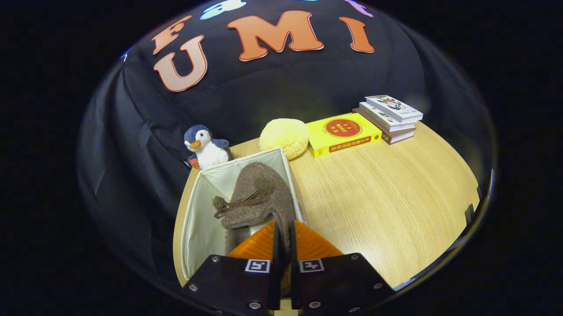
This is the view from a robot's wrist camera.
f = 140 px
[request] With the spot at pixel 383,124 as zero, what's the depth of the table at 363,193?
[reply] Something like -112 mm.
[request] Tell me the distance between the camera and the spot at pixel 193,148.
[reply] That's 402 mm.
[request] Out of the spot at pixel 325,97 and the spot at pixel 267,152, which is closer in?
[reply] That would be the spot at pixel 267,152.
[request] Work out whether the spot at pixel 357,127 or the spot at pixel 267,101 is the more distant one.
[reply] My answer is the spot at pixel 267,101.
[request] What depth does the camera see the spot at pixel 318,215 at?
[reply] I'd estimate 298 mm.
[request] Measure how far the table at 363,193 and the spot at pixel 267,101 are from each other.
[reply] Roughly 557 mm in a straight line.
